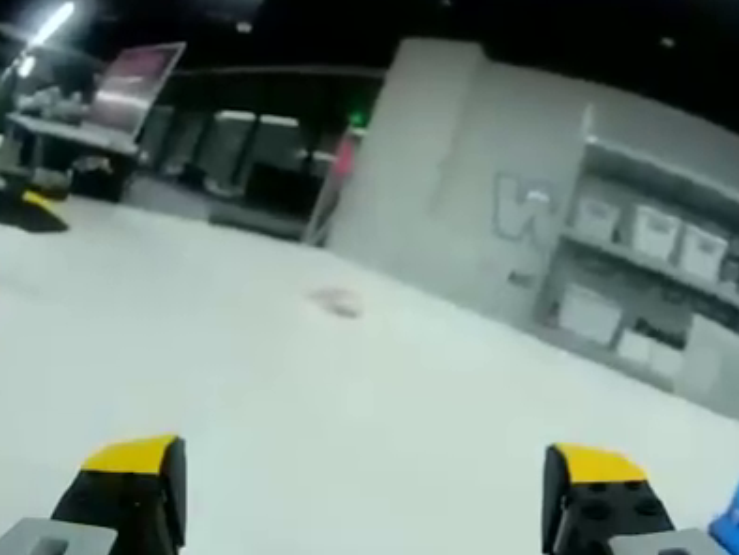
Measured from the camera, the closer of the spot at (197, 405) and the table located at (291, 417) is the spot at (197, 405).
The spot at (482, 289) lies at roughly 2.59m from the camera.
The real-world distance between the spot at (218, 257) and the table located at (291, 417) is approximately 0.45m.
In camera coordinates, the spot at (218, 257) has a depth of 0.62m.
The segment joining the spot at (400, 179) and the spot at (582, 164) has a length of 1.33m.
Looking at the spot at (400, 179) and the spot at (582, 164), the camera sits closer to the spot at (582, 164).
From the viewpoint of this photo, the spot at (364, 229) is 2.97m away.
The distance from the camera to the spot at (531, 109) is 2.55m.
